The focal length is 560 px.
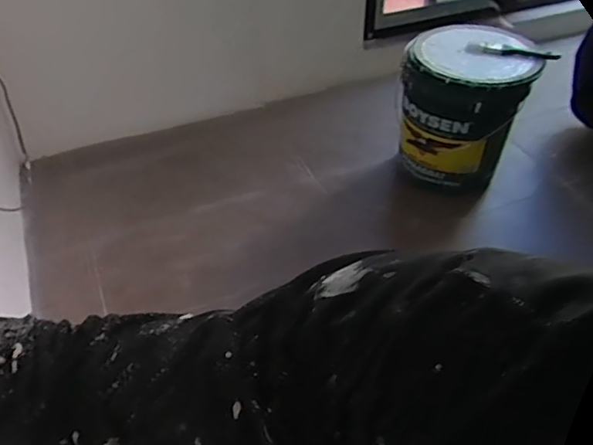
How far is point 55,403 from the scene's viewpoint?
29.4 cm

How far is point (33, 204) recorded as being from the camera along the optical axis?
58.36 inches

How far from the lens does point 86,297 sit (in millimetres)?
1290

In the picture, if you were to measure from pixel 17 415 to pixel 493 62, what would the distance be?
58.19 inches

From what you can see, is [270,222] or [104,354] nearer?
[104,354]

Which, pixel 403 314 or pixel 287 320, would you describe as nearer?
pixel 403 314

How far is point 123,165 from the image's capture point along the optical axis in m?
1.642

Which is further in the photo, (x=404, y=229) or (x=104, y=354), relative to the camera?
(x=404, y=229)

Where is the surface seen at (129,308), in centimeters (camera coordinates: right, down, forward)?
(-39.2, 20.2, 130.9)

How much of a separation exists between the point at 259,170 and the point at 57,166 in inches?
22.66

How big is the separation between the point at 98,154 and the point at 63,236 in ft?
0.966

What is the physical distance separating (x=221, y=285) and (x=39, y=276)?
1.504 feet

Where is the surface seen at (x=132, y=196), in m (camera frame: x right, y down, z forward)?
(-0.471, -0.074, 1.602)

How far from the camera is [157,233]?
4.660 ft

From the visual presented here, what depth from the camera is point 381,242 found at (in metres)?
1.477

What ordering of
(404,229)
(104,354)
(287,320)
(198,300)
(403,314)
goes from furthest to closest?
1. (404,229)
2. (198,300)
3. (104,354)
4. (287,320)
5. (403,314)

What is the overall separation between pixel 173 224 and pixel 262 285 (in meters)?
0.282

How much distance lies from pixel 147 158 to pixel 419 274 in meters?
1.532

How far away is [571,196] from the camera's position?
165.6 centimetres

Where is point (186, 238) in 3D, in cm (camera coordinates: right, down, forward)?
(-27.6, 4.0, 140.1)

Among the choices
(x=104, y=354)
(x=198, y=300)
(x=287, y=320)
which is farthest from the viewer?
(x=198, y=300)

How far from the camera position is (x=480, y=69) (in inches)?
57.74

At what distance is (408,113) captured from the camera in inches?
61.49
